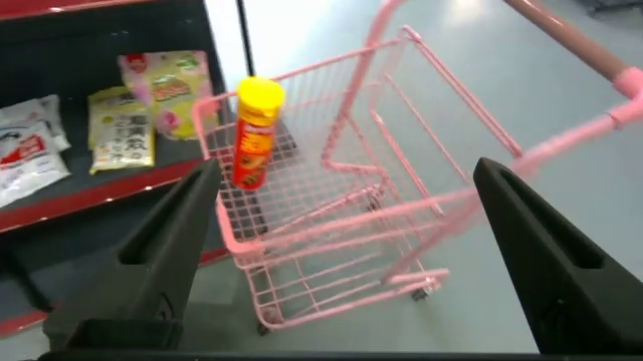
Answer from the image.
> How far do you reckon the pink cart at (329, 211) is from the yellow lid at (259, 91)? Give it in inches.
Approx. 29.4 in
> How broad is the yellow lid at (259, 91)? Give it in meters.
Approx. 0.067 m
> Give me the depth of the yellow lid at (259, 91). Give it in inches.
Approx. 18.9 in
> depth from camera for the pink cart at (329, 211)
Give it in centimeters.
Approx. 118.1 cm
